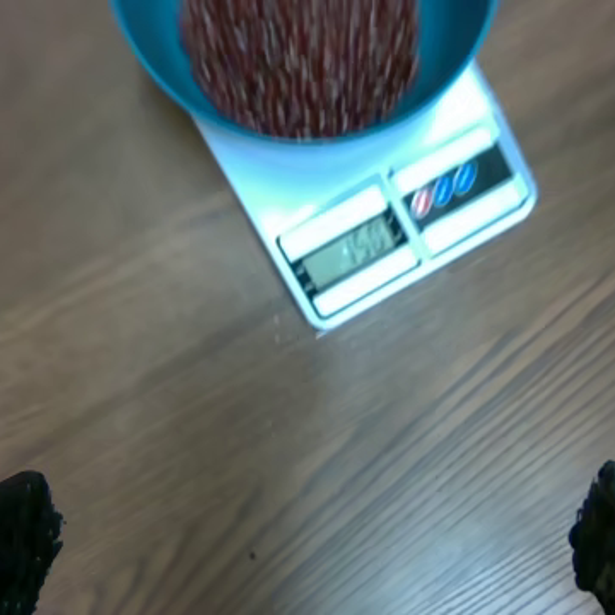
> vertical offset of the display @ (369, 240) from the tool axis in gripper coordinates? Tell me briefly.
The gripper should go 0.034 meters down.
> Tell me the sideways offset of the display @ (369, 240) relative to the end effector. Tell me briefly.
About 0.024 meters right, I think.
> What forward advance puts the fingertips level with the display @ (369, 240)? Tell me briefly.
The display @ (369, 240) is 0.235 meters ahead.
